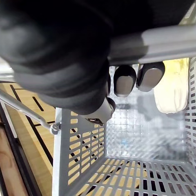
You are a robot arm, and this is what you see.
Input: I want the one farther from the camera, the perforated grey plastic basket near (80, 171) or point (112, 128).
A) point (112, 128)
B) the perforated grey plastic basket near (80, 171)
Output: A
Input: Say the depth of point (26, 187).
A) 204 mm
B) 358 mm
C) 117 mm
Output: B
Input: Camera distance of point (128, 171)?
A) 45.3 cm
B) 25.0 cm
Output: B
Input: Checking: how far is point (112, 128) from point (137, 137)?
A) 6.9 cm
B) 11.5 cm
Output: A
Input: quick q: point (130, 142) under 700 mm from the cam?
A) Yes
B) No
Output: A
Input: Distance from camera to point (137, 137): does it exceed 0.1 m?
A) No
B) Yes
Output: B
